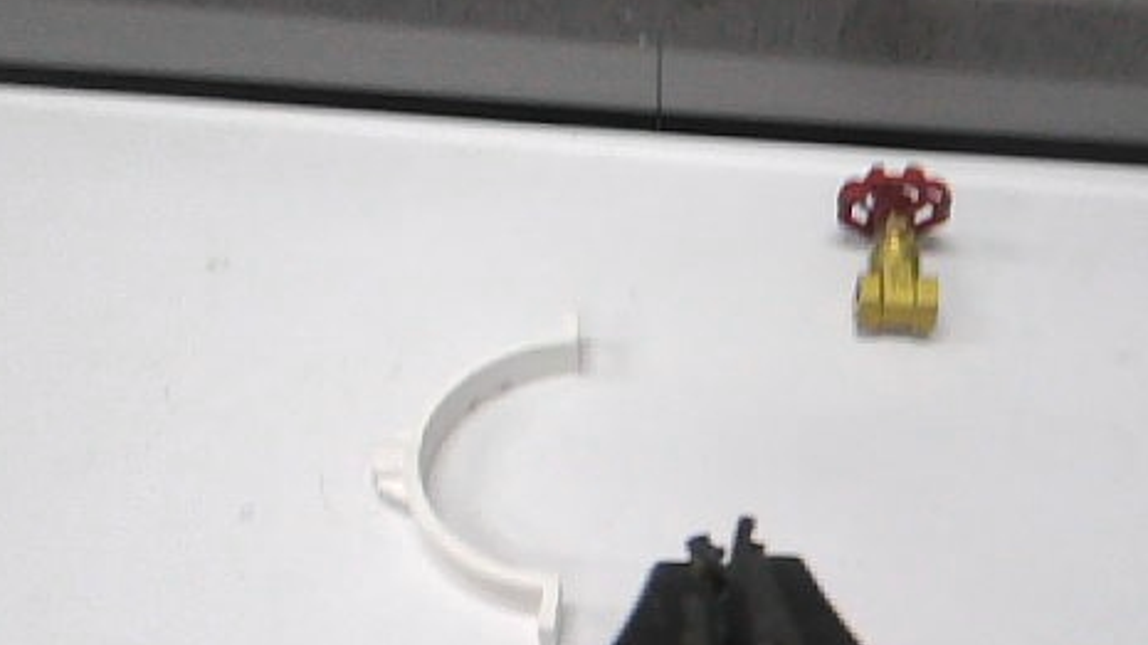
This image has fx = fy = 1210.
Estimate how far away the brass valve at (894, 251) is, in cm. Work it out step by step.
Actual span ≈ 7.1 cm
Edges: (894, 176), (894, 329)
Span in pixels = 329 − 176 = 153 px
Distance = focal length × actual span ÷ span in pixels = 1210 × 7.1 ÷ 153 = 56.2 cm
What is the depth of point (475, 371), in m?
0.485
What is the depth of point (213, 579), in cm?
43.2
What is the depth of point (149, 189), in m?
0.572
